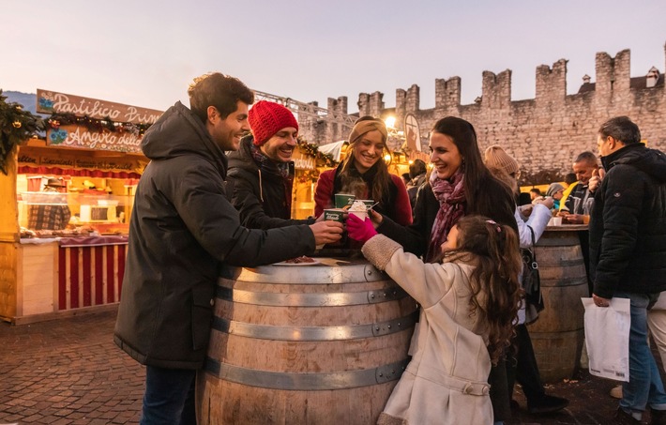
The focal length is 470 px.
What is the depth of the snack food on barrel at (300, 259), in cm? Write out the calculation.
Edge pixels: (284, 261), (314, 261)
Physical size: about 11.0 cm
Size in pixels = 314 - 284 = 30 px
Distance = focal length * physical size / size in pixels = 470 * 11.0 / 30 = 172.3 cm
